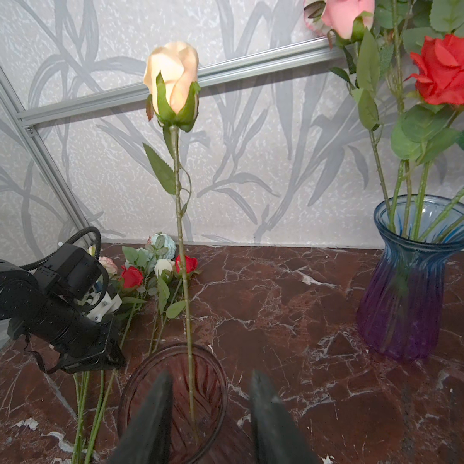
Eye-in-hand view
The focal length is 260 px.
Prompt: From the camera's view, which side of the vase at column 400, row 311 should you push, right or left, to slide it toward the long stem at column 173, row 129?
Response: right

Prompt: A laser rangefinder at the camera fires one pulse that strikes both the vase at column 400, row 311 and the long stem at column 173, row 129. Does the reflection off the vase at column 400, row 311 come back later?
Response: yes

Prompt: In this frame rotated by 180 degrees, is the vase at column 400, row 311 to the left or right of the long stem at column 173, row 129?
Response: left

